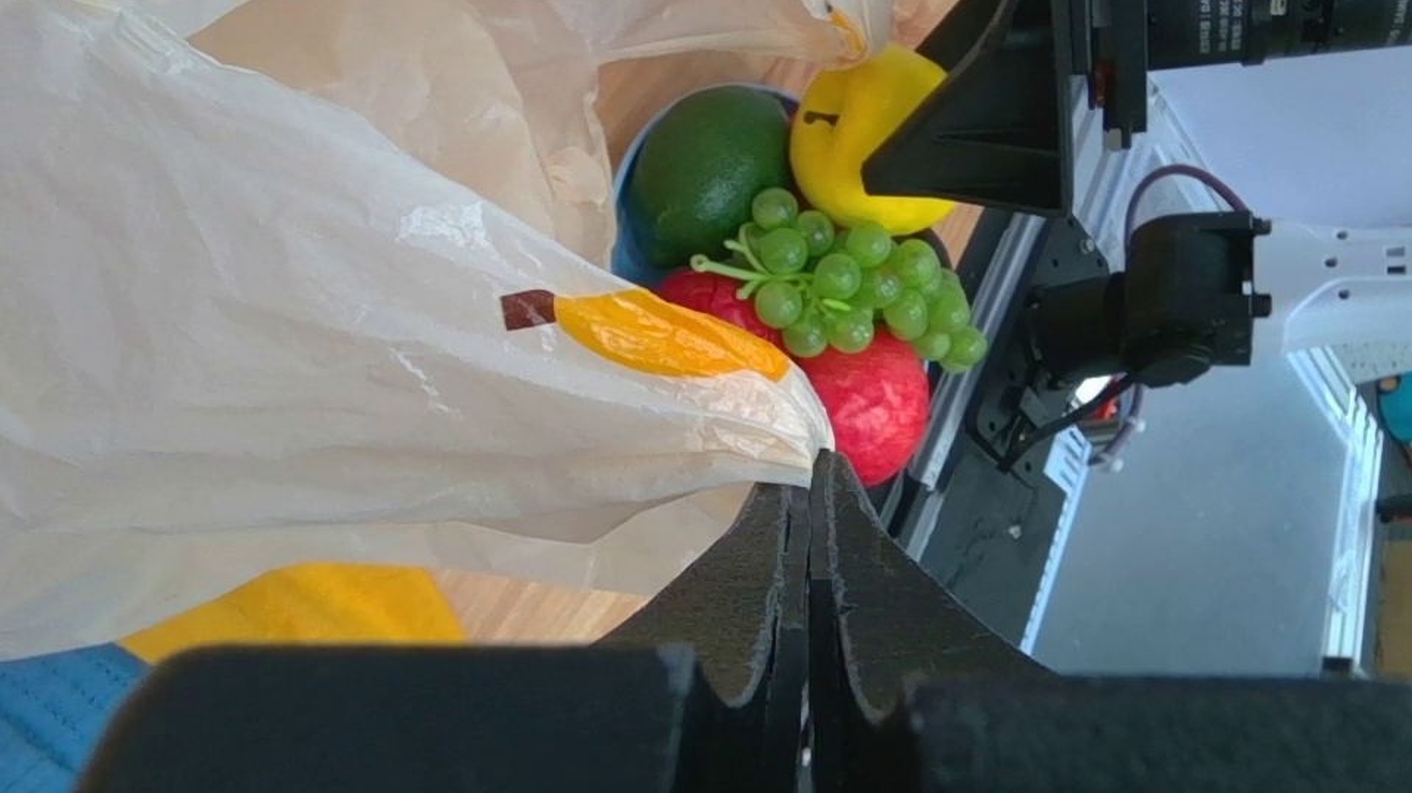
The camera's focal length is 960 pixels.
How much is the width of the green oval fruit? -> Around 5.6 cm, I'd say.
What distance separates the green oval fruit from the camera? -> Roughly 38.8 cm.
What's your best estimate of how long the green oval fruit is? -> About 8.9 cm, I think.
